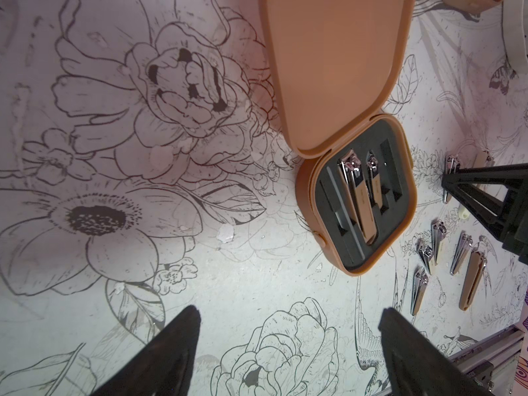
To land the fingertips on the open tan-brown case located at 306,206, translate the gripper 0 in right, 0 in up and 3 in forward.
